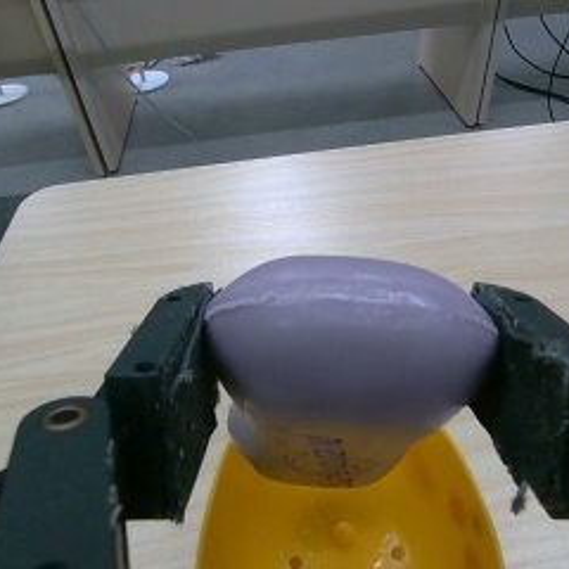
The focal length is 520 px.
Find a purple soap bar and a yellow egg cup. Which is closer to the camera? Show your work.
Purple soap bar: pixel (352, 340), depth ≈ 7.8 cm
Yellow egg cup: pixel (411, 520), depth ≈ 15.9 cm
Depths: 7.8 < 15.9
Closer: purple soap bar
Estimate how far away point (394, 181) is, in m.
0.353
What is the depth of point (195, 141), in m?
1.654
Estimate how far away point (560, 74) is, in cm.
172.7
